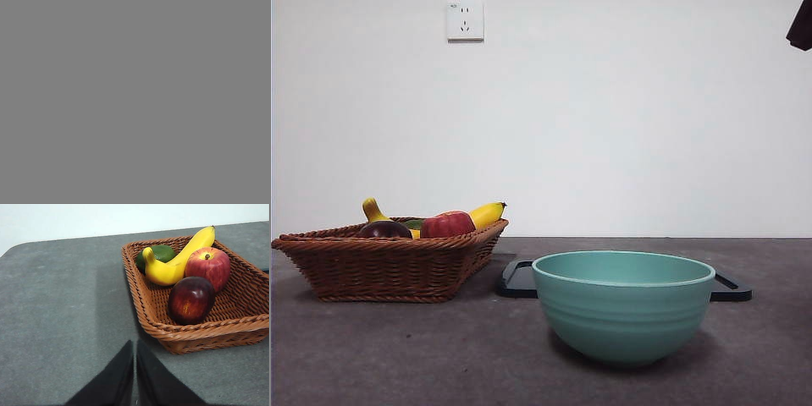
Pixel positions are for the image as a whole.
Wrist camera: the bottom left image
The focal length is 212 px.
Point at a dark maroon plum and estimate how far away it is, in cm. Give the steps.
Position in the image: (191, 301)
Edges: (168, 300), (214, 300)
Size in the image = 214 − 168 = 46 px
Real size ≈ 6.0 cm
Depth = focal length × real size ÷ size in the image = 212 × 6.0 ÷ 46 = 27.7 cm
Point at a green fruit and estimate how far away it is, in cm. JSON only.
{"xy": [158, 253], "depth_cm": 40.0}
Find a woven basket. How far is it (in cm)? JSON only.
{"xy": [253, 323], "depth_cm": 21.7}
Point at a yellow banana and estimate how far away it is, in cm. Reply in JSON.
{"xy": [178, 262], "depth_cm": 37.3}
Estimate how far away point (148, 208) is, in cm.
67.2
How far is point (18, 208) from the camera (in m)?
0.61
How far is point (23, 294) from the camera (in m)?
0.40
